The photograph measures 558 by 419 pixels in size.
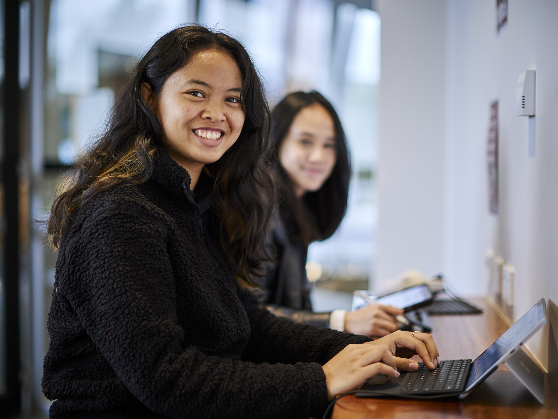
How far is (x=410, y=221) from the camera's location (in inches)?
115

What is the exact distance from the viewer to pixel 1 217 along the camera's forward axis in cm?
281

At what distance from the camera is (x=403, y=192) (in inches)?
114

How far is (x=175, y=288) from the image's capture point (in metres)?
0.97

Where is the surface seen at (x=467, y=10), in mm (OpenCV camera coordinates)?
(837, -883, 2245)

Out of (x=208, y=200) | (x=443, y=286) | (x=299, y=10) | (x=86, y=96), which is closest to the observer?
(x=208, y=200)

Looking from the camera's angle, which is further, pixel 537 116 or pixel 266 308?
pixel 266 308

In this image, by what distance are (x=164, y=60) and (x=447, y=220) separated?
2.09 metres

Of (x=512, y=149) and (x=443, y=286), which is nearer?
(x=512, y=149)

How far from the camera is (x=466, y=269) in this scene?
2.36 meters

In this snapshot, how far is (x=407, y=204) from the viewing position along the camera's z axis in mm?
2908

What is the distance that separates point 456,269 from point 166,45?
1994mm

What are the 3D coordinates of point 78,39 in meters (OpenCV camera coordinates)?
(-1.32, -1.12, 3.31)

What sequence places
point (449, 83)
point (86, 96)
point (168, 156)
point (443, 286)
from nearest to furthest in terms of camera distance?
point (168, 156) < point (443, 286) < point (449, 83) < point (86, 96)

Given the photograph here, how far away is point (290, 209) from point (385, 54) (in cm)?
134

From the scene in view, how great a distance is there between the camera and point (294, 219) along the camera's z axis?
6.73ft

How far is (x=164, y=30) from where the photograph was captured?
4.24 feet

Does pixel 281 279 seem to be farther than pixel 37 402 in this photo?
No

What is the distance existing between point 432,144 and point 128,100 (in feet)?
6.83

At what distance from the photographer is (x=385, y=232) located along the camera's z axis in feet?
9.65

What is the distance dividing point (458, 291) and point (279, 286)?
114cm

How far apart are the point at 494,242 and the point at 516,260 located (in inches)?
13.5

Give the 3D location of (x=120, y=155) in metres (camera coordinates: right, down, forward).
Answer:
(-0.36, -0.12, 1.12)
